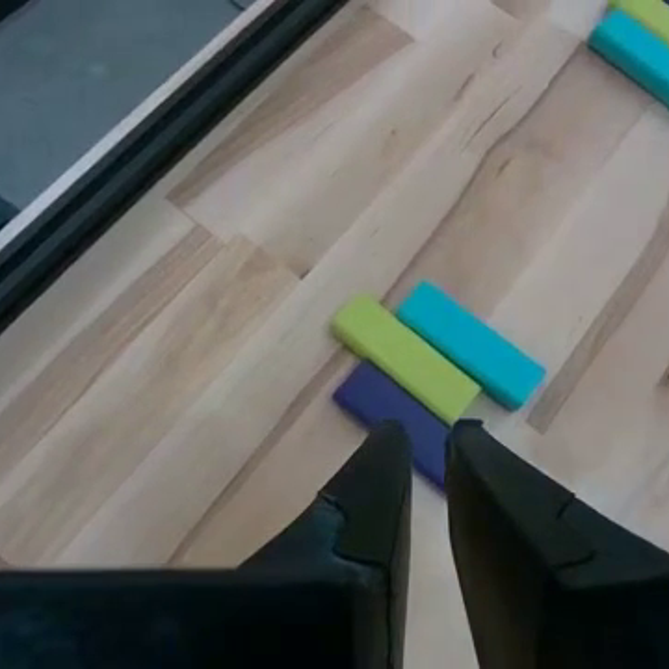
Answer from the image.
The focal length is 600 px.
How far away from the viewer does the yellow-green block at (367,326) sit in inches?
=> 11.5 inches.
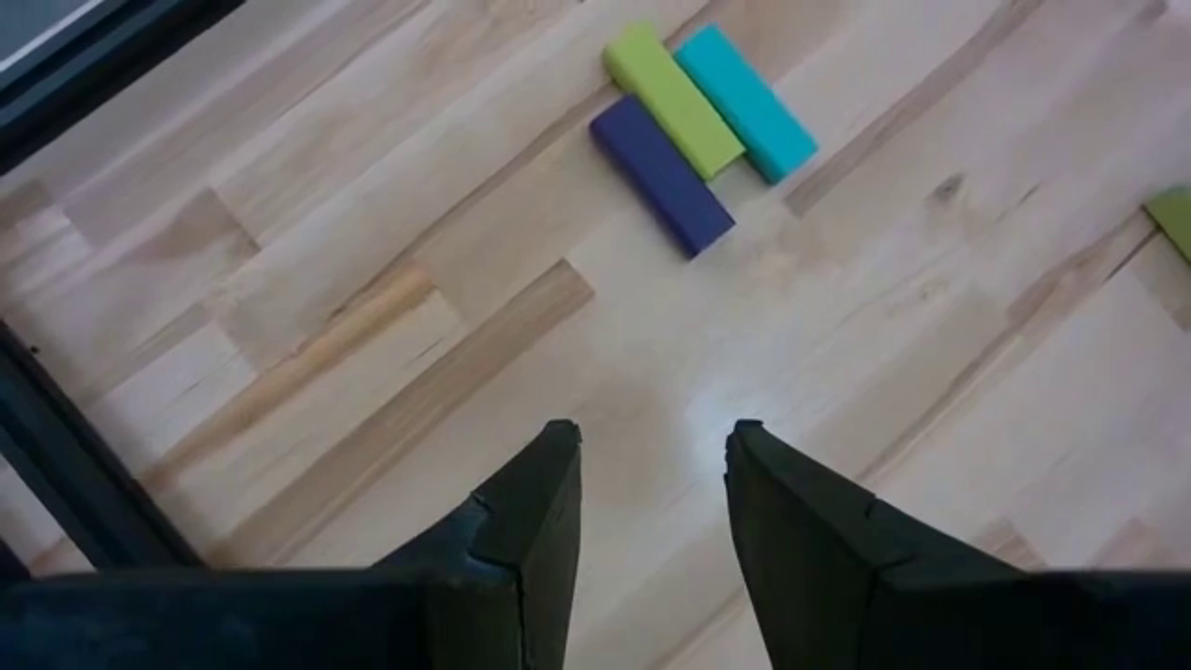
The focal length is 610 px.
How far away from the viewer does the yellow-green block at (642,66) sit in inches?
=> 10.6 inches.
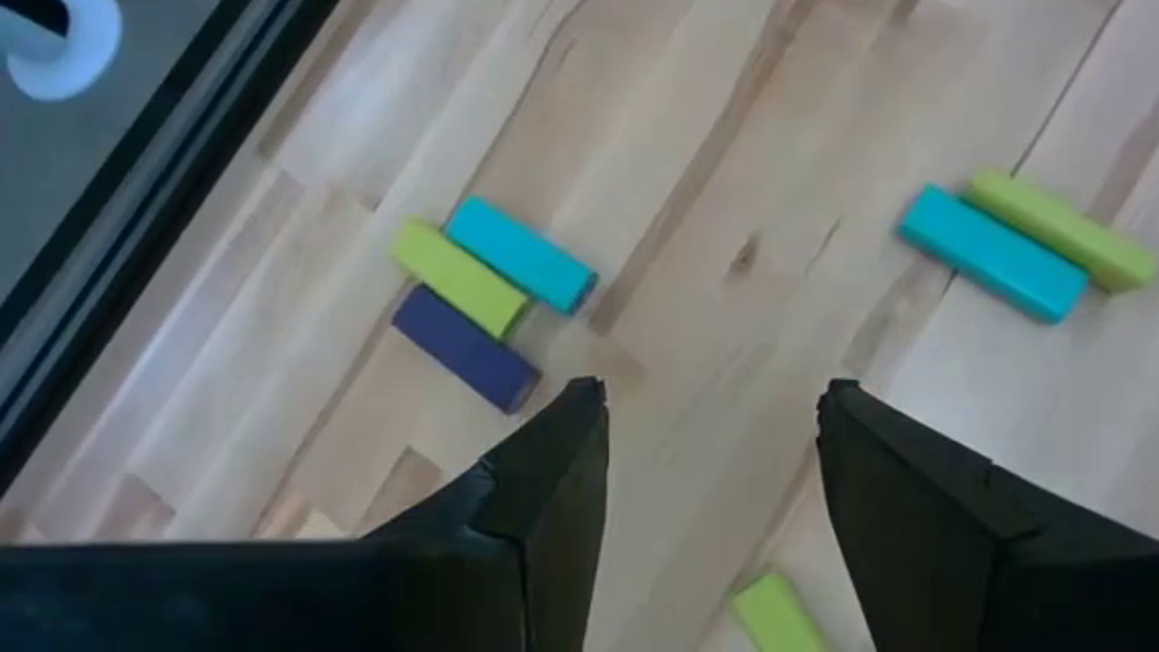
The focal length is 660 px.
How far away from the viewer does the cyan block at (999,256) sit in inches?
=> 10.8 inches.
